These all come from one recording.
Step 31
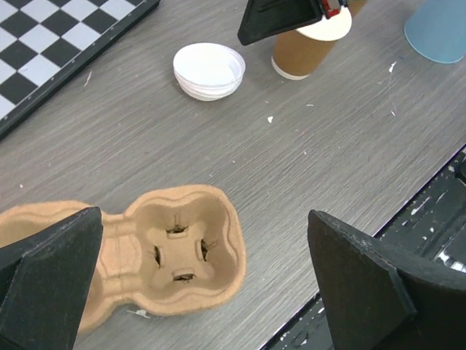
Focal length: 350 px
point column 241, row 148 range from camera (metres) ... 0.44
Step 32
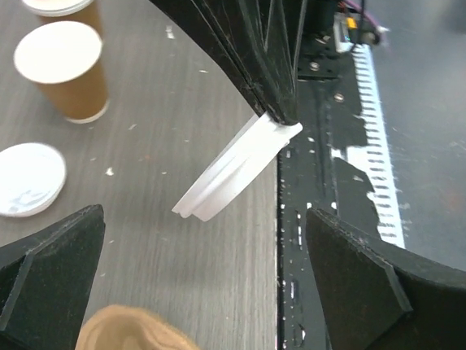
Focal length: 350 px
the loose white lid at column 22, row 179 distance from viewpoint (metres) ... 0.38
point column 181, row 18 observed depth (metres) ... 0.14
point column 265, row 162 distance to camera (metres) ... 0.17
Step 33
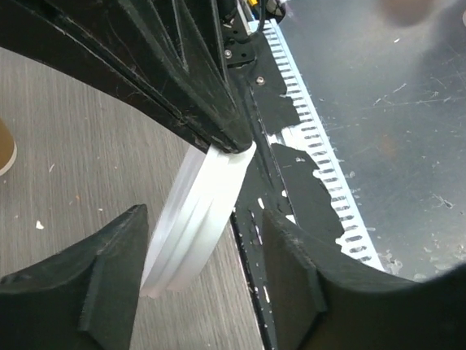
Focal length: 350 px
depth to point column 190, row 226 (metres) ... 0.12
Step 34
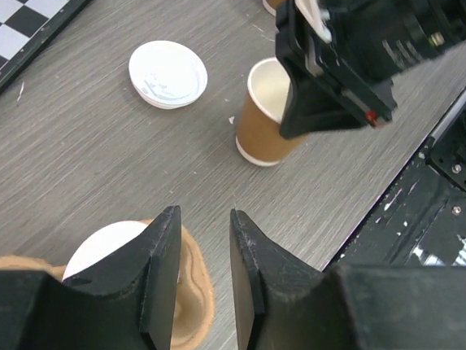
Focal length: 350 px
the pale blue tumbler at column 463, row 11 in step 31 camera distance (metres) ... 0.51
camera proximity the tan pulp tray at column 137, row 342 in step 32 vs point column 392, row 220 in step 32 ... tan pulp tray at column 137, row 342 in step 32
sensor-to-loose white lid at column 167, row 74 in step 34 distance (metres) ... 0.42
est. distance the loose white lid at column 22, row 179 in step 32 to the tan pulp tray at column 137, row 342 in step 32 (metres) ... 0.23
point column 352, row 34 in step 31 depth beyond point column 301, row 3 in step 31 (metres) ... 0.29
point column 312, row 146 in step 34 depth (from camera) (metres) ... 0.44
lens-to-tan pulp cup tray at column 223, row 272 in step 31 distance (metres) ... 0.31
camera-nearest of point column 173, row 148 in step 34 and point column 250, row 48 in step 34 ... point column 173, row 148 in step 34
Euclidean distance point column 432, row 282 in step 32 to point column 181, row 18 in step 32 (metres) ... 0.13
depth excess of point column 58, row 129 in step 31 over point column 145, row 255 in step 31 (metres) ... 0.10
